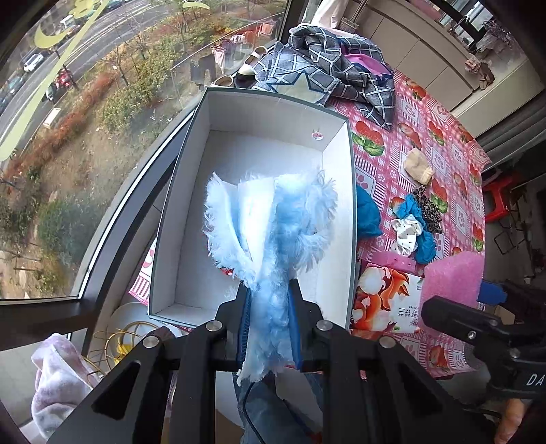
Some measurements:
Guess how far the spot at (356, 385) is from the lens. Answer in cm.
4.6 centimeters.

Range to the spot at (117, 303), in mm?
674 millimeters.

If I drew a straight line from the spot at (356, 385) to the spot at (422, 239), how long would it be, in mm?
360 millimeters.

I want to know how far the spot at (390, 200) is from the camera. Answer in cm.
35.3 centimeters.

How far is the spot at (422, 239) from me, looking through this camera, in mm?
302 millimeters.

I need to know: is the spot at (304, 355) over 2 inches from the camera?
Yes.

